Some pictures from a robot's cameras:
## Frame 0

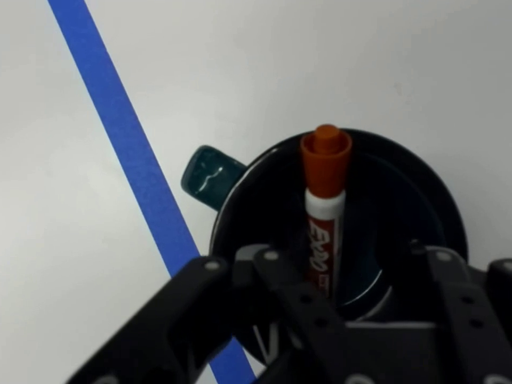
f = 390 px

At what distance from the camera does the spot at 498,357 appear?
7.5cm
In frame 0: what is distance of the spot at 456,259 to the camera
12.4cm
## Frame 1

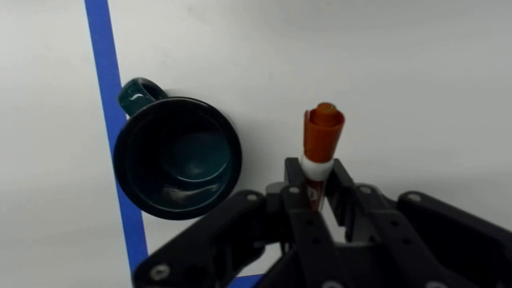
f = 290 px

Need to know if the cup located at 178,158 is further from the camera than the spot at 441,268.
Yes
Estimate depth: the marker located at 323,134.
13.8cm
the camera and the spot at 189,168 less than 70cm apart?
Yes
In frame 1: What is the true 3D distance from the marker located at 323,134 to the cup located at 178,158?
21.8cm
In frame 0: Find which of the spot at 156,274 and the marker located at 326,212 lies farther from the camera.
The spot at 156,274
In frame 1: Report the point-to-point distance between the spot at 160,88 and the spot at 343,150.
21.4cm
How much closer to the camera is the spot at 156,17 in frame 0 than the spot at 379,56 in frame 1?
5.9cm
